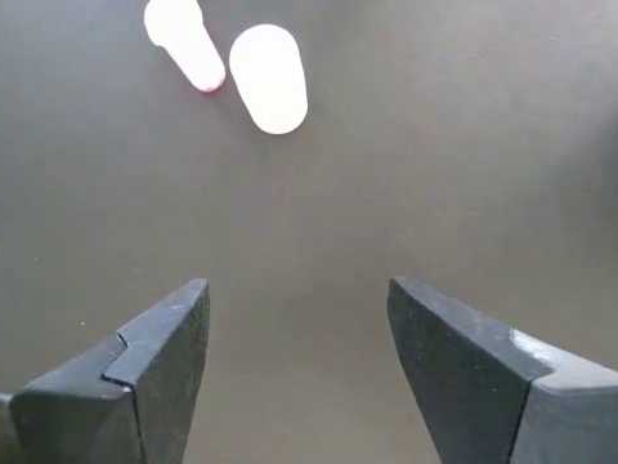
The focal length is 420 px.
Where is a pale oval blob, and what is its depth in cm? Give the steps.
Location: (264, 57)
Edges: (238, 88), (303, 70)
Apparent size = √((303 − 238)² + (88 − 70)²) = 67 px
Actual size ≈ 3.2 cm
Depth = focal length × actual size ÷ apparent size = 420 × 3.2 ÷ 67 = 20.1 cm
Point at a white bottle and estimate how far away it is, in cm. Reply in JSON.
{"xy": [196, 56], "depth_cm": 21.8}
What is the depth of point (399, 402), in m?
0.218
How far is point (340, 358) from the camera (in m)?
0.225
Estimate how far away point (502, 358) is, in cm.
6.7
